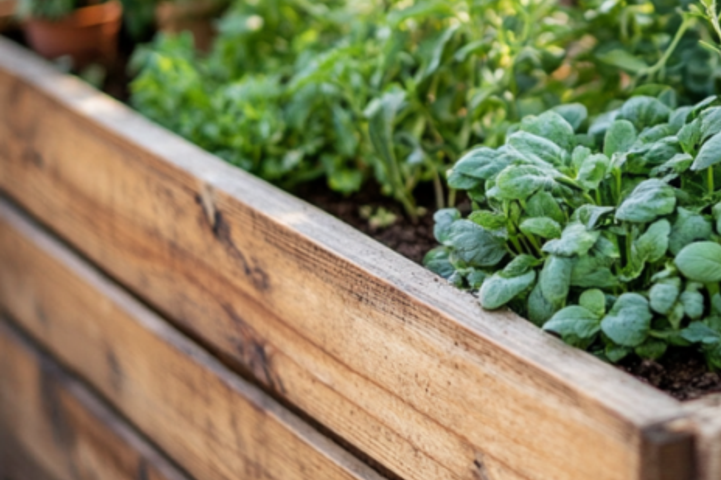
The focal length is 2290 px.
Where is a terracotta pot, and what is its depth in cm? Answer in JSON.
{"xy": [76, 34], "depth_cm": 296.0}
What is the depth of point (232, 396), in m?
2.359
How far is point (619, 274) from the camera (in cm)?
201.7
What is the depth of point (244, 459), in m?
2.357
